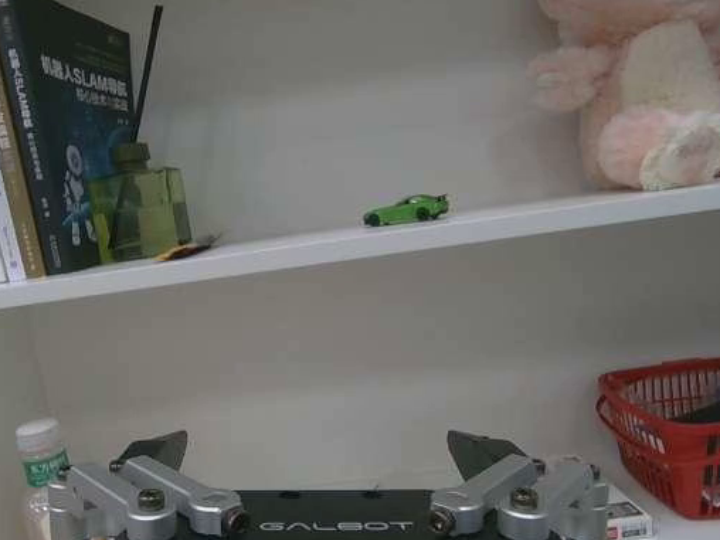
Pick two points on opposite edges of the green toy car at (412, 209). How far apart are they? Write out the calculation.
Actual size ≈ 8.2 cm
Edges: (363, 216), (449, 204)
Apparent size = √((449 − 363)² + (216 − 204)²) = 87 px
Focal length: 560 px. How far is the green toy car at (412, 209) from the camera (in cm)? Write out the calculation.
Distance from the camera = focal length × actual size / apparent size = 560 × 8.2 / 87 = 52.8 cm
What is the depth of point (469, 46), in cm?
64.3
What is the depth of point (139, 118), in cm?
63.3
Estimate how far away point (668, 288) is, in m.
0.688
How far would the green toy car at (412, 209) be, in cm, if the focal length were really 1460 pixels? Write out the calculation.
Distance from the camera = focal length × actual size / apparent size = 1460 × 8.2 / 87 = 137.6 cm
